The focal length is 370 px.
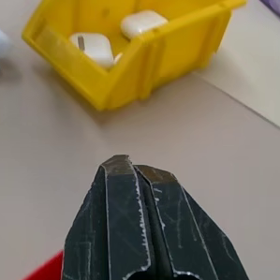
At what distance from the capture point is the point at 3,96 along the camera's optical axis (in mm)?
313

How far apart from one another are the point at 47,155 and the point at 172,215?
22.5 centimetres

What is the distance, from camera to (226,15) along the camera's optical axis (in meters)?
0.339

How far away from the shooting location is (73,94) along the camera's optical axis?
1.082 ft

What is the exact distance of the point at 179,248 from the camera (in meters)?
0.063

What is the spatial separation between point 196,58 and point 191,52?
0.019 metres

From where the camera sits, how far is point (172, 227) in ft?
0.216

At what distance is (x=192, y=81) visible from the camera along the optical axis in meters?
0.373

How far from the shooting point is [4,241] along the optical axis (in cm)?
22.6

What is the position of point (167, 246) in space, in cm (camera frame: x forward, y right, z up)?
(6.3, 0.5, -1.8)

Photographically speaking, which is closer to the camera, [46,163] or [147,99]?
[46,163]

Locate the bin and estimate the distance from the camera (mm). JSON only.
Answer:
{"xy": [161, 44], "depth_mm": 297}

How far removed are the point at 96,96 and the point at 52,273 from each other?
0.471 feet

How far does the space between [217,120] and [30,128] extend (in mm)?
166

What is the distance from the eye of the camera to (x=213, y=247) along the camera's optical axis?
64 millimetres

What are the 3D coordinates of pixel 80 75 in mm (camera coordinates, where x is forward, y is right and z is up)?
(302, -49, 53)

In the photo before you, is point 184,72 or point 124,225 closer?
point 124,225
